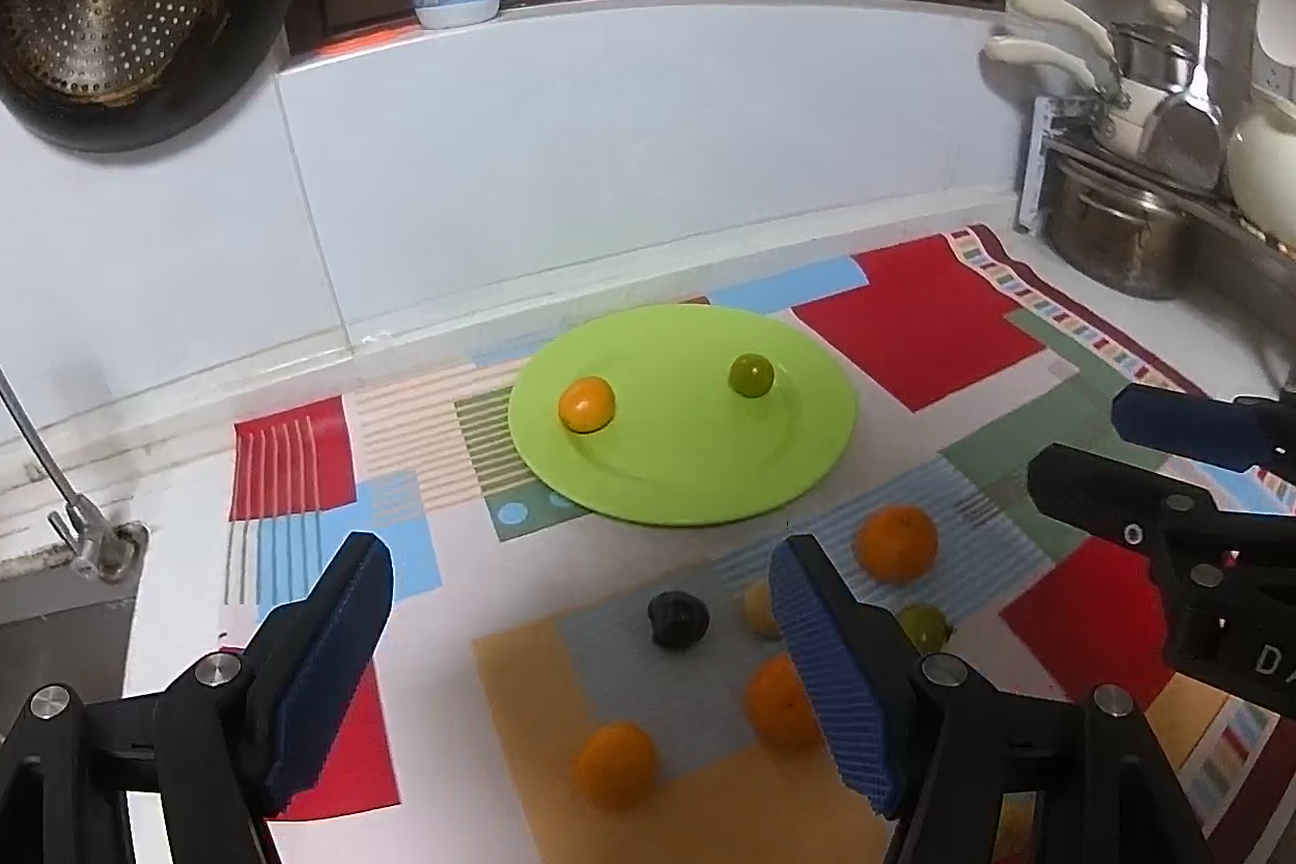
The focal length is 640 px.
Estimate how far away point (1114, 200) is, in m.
0.45
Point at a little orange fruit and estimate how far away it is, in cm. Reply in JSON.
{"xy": [614, 771], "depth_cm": 20.5}
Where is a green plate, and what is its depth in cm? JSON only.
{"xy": [688, 452], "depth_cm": 37.6}
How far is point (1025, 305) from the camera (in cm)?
47.8
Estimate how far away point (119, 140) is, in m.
0.30
